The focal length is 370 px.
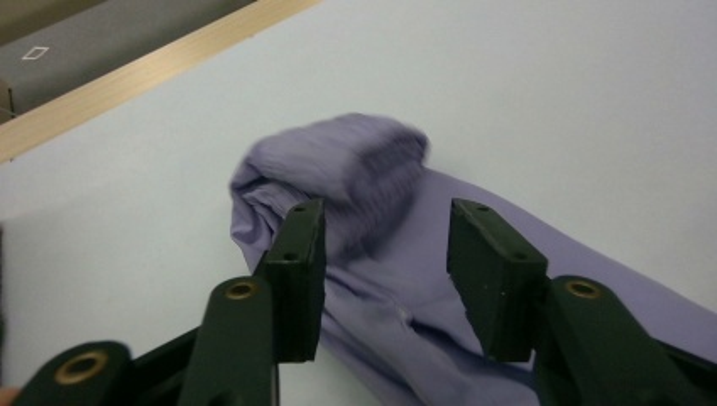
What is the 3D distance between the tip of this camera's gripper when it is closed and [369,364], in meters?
0.06

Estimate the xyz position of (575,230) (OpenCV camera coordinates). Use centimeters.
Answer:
(10.3, 1.3, 17.2)

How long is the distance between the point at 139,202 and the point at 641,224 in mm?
271

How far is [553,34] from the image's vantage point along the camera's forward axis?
0.25 meters

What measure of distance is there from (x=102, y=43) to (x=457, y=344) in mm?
2227

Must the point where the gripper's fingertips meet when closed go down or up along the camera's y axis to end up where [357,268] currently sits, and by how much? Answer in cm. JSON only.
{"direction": "down", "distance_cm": 2.2}

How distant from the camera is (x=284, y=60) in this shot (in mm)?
284

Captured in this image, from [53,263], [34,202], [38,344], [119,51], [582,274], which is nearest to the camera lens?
[582,274]

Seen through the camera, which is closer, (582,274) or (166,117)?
(582,274)

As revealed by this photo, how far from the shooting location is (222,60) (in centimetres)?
29.7

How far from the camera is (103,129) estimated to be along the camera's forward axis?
0.27 m

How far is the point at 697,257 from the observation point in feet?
0.52

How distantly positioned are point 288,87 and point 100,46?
6.590 feet

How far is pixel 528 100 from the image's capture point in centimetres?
22.2

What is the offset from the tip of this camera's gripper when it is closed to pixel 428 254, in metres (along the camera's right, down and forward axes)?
(0.023, 0.016, 0.057)

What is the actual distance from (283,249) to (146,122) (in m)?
0.24

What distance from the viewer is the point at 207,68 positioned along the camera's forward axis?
29.3 centimetres

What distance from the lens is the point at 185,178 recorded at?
0.749ft

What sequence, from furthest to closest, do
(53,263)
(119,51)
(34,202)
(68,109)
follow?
(119,51) → (68,109) → (34,202) → (53,263)

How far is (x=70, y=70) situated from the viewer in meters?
1.66

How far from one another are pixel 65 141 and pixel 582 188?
0.34 metres

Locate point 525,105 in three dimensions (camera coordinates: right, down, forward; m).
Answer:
(0.101, -0.059, 0.221)

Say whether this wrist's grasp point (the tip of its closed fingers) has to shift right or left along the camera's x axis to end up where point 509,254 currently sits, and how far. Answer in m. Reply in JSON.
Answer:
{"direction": "right", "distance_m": 0.021}

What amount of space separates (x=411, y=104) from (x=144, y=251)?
0.18 m

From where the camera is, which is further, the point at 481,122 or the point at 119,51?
the point at 119,51

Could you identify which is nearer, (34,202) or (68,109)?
(34,202)

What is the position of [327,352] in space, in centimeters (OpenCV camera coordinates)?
(-1.3, 6.4, 15.7)
